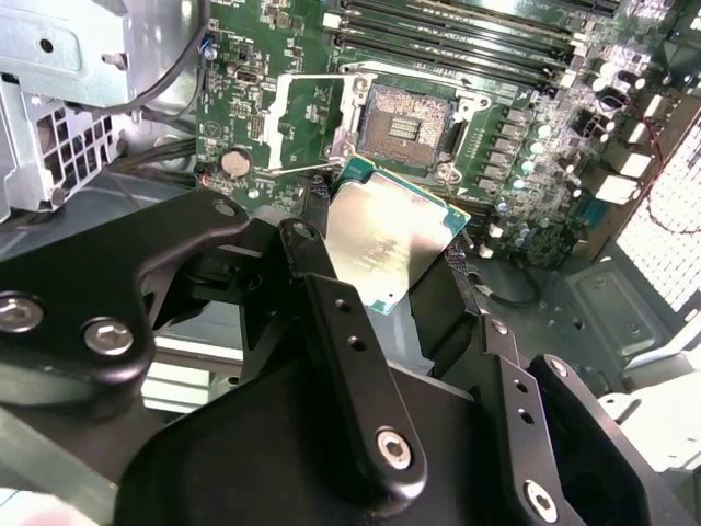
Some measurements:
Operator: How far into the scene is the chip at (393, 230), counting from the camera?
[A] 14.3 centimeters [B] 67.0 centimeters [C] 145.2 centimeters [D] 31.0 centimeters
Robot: [A]
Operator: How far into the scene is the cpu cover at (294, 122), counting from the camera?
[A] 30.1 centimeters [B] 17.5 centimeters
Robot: [A]
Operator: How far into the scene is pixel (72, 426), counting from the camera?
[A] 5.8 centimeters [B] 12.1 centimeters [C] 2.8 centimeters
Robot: [A]
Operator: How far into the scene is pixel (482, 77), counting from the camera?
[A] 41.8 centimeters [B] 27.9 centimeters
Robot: [B]
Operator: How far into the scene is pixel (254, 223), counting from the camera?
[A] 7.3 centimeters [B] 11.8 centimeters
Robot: [B]
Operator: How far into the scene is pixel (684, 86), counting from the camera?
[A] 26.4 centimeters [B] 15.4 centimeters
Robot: [A]
